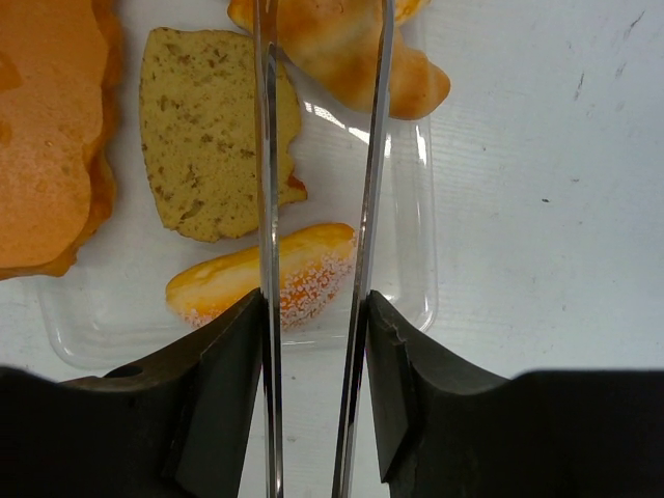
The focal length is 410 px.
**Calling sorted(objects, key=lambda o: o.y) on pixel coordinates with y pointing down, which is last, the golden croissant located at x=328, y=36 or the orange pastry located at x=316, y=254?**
The orange pastry

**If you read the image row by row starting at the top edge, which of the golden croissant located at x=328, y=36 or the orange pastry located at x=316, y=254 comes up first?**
The golden croissant

